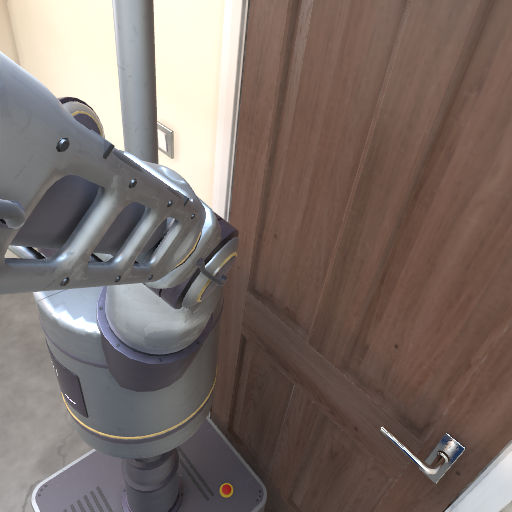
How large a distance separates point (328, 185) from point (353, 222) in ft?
0.298

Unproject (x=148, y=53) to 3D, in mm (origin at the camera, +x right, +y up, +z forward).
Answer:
(-145, 273, 559)

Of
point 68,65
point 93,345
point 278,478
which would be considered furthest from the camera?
point 68,65

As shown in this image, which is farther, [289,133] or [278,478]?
[278,478]

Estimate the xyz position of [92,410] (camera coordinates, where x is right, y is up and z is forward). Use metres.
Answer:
(-0.312, -0.295, 0.791)

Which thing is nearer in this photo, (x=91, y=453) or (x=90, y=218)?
(x=90, y=218)

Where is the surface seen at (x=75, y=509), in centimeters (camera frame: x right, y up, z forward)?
(-58.2, -81.8, 133.7)

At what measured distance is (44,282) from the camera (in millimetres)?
199

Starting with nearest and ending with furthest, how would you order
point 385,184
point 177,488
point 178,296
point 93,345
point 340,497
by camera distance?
1. point 178,296
2. point 93,345
3. point 385,184
4. point 340,497
5. point 177,488

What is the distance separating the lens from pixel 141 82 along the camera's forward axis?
57.5 centimetres

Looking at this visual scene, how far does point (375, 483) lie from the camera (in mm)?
1061

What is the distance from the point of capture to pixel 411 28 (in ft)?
1.993

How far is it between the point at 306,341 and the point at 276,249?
0.820ft

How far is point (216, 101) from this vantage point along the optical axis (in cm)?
99.4

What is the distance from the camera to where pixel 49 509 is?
1.329 m

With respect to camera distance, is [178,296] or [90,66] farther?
[90,66]

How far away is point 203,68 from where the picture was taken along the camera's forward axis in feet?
3.241

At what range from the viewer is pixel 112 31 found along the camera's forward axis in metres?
1.245

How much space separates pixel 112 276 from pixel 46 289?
6.3 centimetres

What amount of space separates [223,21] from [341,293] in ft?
2.090

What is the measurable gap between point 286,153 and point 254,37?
238 mm

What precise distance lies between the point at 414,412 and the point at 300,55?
29.72 inches

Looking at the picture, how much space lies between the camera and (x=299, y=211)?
3.017ft
